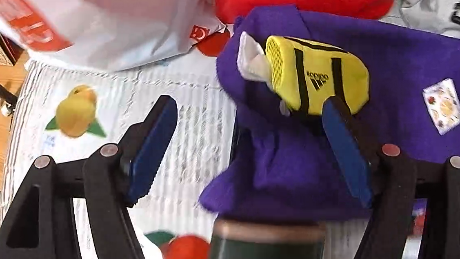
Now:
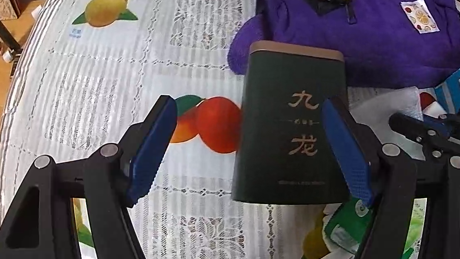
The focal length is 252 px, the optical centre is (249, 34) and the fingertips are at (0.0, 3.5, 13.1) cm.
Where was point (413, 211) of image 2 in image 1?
out of view
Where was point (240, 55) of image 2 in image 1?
[212, 206]
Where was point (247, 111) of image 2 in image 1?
out of view
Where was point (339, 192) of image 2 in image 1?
out of view
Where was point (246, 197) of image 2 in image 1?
out of view
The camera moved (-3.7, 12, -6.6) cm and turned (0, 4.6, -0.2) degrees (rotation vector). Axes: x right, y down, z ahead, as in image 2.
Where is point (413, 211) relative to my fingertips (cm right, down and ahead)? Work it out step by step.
In image 1: out of view, so can't triangulate
Depth ~ 14.3 cm
Right of the camera ~ 14.3 cm
Down from the camera ~ 15.5 cm
Offset = (right, down, depth) - fingertips = (14.3, 15.5, 14.3) - (0.0, 3.5, 13.1) = (14.3, 12.0, 1.2) cm
Would closing now pinch that exact spot? no
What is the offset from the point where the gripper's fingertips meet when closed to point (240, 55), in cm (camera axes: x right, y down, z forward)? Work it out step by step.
In image 1: (212, 206)
Lens distortion: too large to triangulate
Depth ~ 22.6 cm
Right of the camera = (x - centre x) * depth / focal length = (240 - 249) * 22.6 / 252 = -0.8 cm
Down from the camera = (y - centre y) * depth / focal length = (55 - 34) * 22.6 / 252 = 1.9 cm
Offset = (right, down, depth) - fingertips = (-0.8, 1.9, 22.6) - (0.0, 3.5, 13.1) = (-0.8, -1.6, 9.5) cm
Would closing now pinch that exact spot? no
